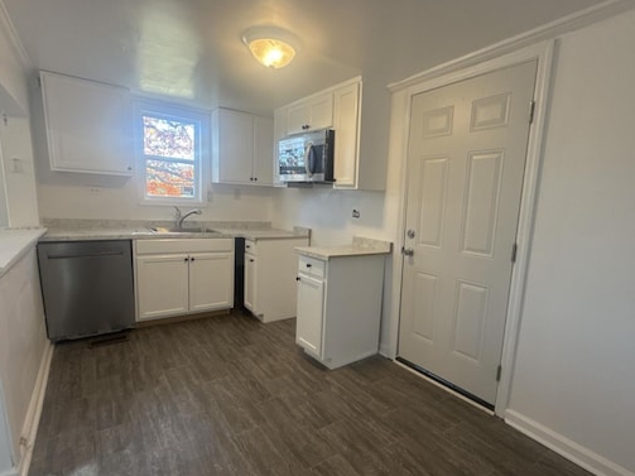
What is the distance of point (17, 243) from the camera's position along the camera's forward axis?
86.0 inches

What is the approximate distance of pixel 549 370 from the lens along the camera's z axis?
1.80m

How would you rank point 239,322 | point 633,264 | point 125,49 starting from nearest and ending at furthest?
1. point 633,264
2. point 125,49
3. point 239,322

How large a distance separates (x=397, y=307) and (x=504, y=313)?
0.86 metres

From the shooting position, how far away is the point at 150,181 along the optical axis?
3.68m

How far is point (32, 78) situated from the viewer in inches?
114

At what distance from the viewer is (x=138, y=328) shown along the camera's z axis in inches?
126

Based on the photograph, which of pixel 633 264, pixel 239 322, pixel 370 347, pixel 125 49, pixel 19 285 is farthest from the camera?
pixel 239 322

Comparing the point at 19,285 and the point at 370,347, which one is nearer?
the point at 19,285

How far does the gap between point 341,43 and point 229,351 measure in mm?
2338

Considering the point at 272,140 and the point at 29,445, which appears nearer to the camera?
the point at 29,445

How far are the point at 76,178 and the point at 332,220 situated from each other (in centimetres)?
236

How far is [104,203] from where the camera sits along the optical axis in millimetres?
3448

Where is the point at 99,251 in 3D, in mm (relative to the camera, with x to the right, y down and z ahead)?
(-1775, 125, 2923)

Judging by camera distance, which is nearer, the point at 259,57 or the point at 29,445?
the point at 29,445

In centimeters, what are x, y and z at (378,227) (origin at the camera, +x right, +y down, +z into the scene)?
(52, -8, 291)

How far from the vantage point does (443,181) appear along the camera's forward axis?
2377mm

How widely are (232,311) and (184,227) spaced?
104 cm

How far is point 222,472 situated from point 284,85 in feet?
8.78

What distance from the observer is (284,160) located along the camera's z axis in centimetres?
337

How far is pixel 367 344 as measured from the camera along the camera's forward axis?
2.80 meters

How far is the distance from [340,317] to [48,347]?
7.35ft

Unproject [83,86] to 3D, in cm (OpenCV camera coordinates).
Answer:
(-187, -121, 298)
